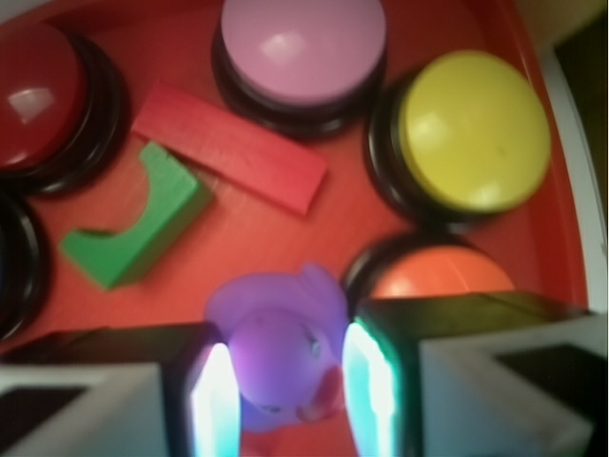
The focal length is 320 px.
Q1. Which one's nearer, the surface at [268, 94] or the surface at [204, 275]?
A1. Looks like the surface at [268, 94].

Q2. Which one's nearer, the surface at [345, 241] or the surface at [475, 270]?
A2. Looks like the surface at [475, 270].

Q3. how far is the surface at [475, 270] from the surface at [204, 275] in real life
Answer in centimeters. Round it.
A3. Around 13 cm.

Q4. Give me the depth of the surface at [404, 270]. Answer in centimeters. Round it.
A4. 13 cm from the camera.

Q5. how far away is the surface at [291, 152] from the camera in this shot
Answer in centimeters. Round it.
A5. Somewhere near 14 cm.

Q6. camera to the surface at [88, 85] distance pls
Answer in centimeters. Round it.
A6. 13 cm or so.

